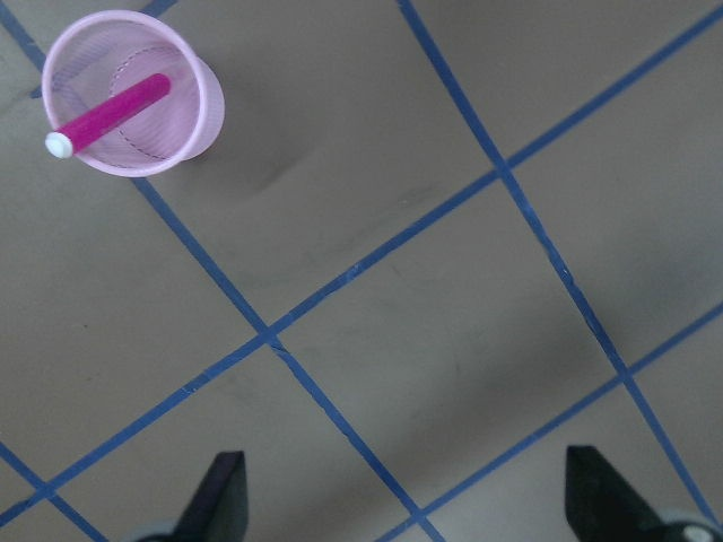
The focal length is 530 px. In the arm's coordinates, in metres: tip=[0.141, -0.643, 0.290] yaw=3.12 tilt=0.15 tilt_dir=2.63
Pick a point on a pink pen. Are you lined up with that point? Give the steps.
Pink pen: at (73, 136)
Going straight down, the gripper lands at: (333, 279)
Offset right in the picture ≈ -0.148 m
Offset up in the picture ≈ 0.111 m
Picture right, in the arm's axes = (cos(yaw), sin(yaw)) = (cos(3.12), sin(3.12)) = (-1.000, 0.022)
Picture up, in the arm's axes = (-sin(yaw), cos(yaw)) = (-0.022, -1.000)
Move = offset right × picture right + offset up × picture up = -0.148 × (-1.000, 0.022) + 0.111 × (-0.022, -1.000) = (0.146, -0.114) m
Target = tip + move = (0.141, -0.643) + (0.146, -0.114) = (0.287, -0.757) m
Distance to move = √(0.146² + (-0.114)²) = 0.185 m
Lined up (within 0.02 m)? 0.185 ≥ 0.02, so no
